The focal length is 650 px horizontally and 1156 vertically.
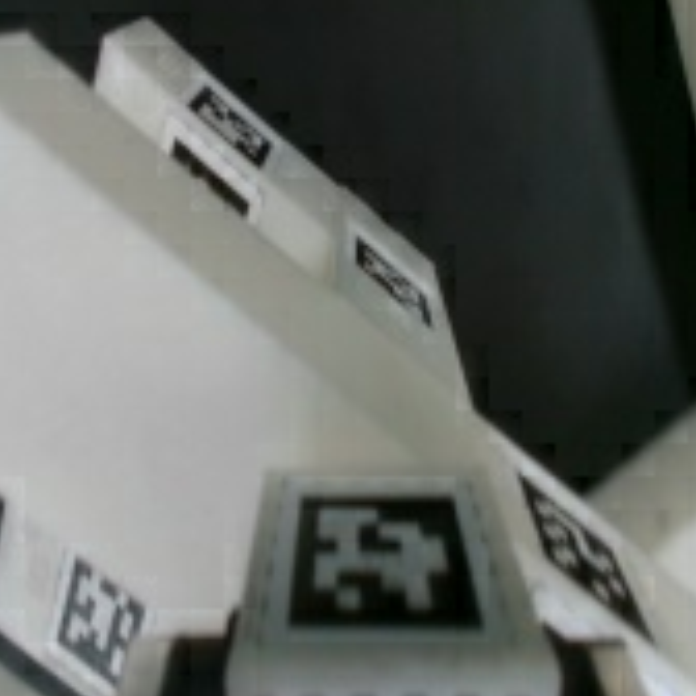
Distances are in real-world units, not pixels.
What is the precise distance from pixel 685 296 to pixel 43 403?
0.562 feet

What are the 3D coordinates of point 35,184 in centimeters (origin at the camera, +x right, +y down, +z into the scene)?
(-4.5, -1.3, 9.3)

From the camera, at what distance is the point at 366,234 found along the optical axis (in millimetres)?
164

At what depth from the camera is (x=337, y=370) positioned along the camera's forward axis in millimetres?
101

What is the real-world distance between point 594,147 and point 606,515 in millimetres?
59

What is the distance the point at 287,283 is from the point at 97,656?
0.104m

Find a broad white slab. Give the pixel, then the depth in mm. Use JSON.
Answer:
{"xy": [109, 296], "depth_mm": 96}

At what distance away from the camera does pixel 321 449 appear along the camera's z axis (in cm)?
9.9

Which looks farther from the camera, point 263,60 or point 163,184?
point 263,60

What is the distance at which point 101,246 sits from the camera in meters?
0.095

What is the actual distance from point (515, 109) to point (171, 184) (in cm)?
10.9

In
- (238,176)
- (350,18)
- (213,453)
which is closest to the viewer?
(213,453)

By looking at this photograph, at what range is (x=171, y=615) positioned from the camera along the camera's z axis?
101 mm

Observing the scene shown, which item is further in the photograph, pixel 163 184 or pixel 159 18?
pixel 159 18

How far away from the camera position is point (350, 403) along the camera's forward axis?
0.321ft

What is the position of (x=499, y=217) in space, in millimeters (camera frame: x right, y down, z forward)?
(43, -21, 188)

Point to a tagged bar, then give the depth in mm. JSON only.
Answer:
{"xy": [316, 213], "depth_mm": 158}

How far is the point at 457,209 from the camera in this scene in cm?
18.8

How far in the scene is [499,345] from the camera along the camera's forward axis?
195 mm
